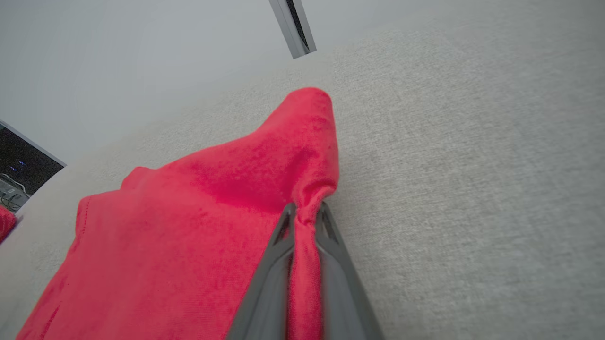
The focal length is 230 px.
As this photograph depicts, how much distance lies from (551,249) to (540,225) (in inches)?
0.43

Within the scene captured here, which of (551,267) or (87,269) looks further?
(87,269)

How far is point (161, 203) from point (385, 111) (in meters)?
0.17

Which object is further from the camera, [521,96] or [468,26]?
[468,26]

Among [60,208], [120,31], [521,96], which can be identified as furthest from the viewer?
[120,31]

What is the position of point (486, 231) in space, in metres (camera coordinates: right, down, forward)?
(0.083, 0.020, 0.104)

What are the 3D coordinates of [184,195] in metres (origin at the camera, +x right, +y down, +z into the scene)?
(-0.075, 0.005, 0.147)

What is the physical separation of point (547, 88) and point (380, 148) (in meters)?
0.11

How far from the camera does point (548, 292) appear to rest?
0.08 m

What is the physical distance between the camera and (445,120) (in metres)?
0.15

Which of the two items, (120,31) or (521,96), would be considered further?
(120,31)

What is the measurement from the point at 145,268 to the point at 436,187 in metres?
0.17

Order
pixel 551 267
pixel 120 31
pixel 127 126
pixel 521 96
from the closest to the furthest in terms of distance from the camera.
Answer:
pixel 551 267 < pixel 521 96 < pixel 120 31 < pixel 127 126

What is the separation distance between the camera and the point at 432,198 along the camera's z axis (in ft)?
0.40

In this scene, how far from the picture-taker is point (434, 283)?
3.91 inches

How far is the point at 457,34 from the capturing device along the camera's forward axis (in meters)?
0.21

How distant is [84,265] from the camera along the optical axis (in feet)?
0.52

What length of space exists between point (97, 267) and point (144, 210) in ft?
0.16

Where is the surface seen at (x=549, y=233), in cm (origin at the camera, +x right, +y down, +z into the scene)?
(10.5, 2.0, 9.4)

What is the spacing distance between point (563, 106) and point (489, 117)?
38 mm

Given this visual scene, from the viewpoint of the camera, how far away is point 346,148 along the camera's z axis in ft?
0.54

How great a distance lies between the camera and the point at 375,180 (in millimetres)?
139

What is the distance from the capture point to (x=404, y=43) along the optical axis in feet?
0.77
